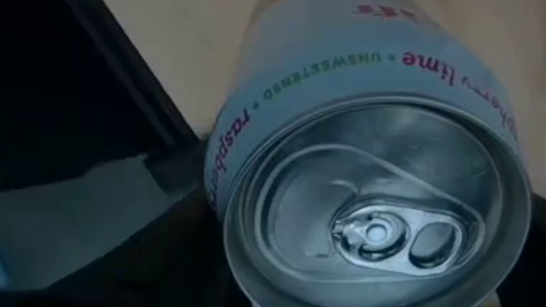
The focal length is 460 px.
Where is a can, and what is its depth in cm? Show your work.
Location: (368, 184)
Opposite edges: (223, 109), (530, 215)
Size in pixels = √((530 - 223)² + (215 - 109)²) = 325 px
Actual size ≈ 5.7 cm
Depth = focal length · actual size / size in pixels = 460 · 5.7 / 325 = 8.1 cm
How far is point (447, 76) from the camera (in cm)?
7.4
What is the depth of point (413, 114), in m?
0.073
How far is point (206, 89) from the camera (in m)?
0.253
